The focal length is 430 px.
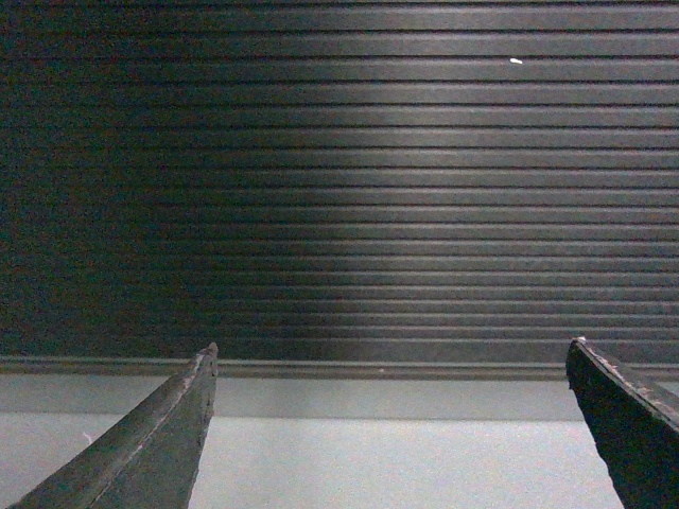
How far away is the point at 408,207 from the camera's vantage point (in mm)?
489

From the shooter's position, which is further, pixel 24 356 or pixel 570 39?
pixel 24 356

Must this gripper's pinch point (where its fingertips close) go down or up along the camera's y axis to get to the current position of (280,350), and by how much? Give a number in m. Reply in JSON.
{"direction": "down", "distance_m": 0.100}

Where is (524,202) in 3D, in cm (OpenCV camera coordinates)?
(20.0, -6.9, 48.1)

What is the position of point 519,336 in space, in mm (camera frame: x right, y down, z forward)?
(235, 101, 581)

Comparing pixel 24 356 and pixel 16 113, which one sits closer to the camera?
pixel 16 113

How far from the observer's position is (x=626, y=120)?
440mm

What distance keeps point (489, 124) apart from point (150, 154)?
365 mm

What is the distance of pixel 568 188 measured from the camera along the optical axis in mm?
474

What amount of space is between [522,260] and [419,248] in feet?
0.426

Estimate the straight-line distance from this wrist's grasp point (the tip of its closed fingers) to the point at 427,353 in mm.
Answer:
516

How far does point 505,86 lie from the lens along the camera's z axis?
1.390 feet

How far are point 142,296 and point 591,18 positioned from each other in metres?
0.589

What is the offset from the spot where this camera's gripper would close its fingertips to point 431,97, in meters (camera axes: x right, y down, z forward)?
(0.075, -0.190, 0.326)

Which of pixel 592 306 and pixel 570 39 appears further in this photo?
pixel 592 306

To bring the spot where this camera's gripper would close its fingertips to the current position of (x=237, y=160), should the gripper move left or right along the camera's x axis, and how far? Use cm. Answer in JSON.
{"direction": "left", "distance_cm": 13.0}

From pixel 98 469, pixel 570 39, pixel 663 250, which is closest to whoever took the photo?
pixel 98 469

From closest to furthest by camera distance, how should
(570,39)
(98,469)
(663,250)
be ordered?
(98,469)
(570,39)
(663,250)

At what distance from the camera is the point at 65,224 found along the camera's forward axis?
0.512 m

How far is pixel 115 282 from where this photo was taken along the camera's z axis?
1.805ft

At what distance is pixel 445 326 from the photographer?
1.894 ft

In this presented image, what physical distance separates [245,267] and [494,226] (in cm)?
30.6

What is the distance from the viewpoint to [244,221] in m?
0.504

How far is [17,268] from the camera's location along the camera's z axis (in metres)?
0.544

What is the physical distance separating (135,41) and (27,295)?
1.211 feet

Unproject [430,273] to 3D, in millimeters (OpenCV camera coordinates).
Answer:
(103, 12, 532)

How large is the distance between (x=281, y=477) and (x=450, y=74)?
0.553 metres
